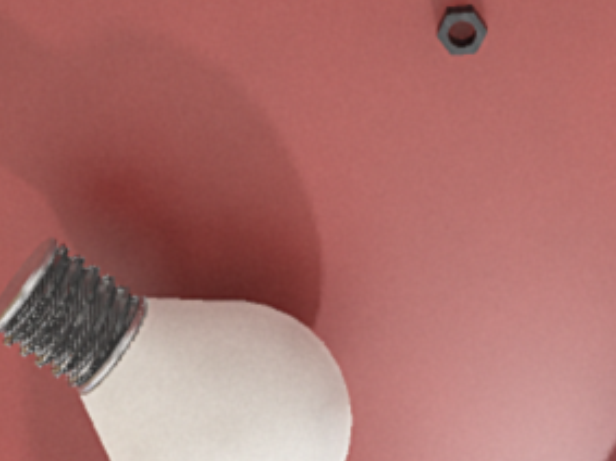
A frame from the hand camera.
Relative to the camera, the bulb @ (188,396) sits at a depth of 273 millimetres.
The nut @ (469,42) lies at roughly 271 millimetres from the camera.
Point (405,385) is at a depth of 326 millimetres.
